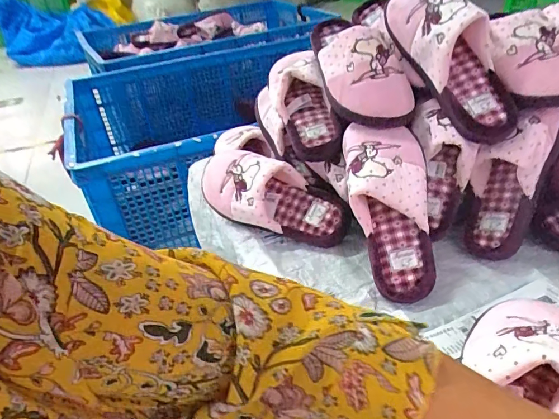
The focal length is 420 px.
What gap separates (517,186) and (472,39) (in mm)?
192

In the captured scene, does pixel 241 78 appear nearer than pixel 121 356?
No

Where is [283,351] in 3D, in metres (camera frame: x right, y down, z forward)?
(0.002, 0.081, 0.242)

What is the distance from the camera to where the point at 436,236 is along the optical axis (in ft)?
1.80

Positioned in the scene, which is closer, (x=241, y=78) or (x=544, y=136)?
(x=544, y=136)

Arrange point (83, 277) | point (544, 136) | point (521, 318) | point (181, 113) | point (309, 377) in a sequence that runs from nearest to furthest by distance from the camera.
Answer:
point (83, 277) → point (309, 377) → point (521, 318) → point (544, 136) → point (181, 113)

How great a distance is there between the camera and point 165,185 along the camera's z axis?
36.21 inches

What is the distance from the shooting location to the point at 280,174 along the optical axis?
1.999ft

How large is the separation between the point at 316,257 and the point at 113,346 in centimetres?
40.1

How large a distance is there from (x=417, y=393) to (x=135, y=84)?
4.165 feet

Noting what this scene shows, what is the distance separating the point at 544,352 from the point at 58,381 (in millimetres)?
329

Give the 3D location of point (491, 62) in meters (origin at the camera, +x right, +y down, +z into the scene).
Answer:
(0.265, -0.183, 0.516)

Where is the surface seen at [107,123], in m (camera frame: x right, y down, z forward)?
(-0.546, -0.273, 1.377)

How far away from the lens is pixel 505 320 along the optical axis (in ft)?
1.28

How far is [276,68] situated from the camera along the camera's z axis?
2.272 feet

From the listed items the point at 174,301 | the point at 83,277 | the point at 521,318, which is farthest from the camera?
the point at 521,318

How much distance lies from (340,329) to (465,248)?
0.36m

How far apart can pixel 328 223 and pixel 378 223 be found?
0.08 metres

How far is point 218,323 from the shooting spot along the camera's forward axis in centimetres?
23.8

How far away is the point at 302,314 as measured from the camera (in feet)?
0.85

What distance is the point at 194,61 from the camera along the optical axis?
52.19 inches

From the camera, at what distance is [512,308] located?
40.9 cm
